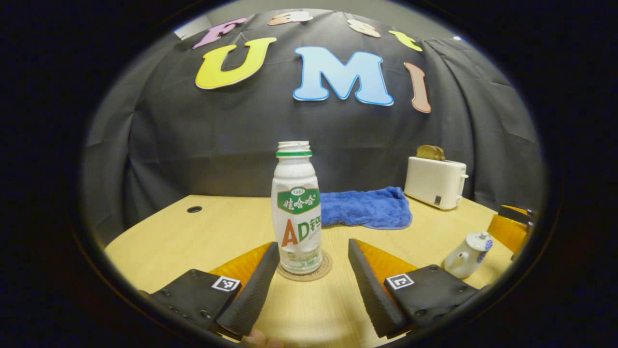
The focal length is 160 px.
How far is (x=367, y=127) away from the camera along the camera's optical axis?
514 millimetres

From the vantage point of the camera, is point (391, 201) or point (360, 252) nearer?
point (360, 252)

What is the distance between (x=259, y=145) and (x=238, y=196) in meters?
0.244

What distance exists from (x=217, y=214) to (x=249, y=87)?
1.691 feet

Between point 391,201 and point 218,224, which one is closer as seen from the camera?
point 218,224

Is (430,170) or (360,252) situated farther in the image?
(430,170)

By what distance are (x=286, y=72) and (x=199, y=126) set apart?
0.409 metres

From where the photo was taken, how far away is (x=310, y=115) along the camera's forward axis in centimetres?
49.4

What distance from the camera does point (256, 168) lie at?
530 millimetres

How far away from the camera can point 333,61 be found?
1.453 ft

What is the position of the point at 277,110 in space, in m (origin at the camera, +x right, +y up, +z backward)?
(-0.110, 0.261, -0.484)

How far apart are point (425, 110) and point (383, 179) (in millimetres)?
435

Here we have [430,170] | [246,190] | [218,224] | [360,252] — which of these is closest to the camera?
[360,252]

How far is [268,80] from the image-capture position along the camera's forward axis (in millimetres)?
453

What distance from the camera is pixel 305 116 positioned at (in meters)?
0.494

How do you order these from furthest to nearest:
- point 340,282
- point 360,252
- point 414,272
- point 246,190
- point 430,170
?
point 246,190, point 430,170, point 340,282, point 360,252, point 414,272

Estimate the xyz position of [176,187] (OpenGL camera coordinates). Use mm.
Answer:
(-613, -57, -518)

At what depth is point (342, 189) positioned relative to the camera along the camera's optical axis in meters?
0.567

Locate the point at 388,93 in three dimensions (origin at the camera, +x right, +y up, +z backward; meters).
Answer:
(0.318, 0.385, -0.481)

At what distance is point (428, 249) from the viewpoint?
0.708ft

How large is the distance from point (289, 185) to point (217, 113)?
528 millimetres

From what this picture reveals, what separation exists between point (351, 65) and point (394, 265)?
2.262ft

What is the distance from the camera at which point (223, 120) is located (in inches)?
18.61
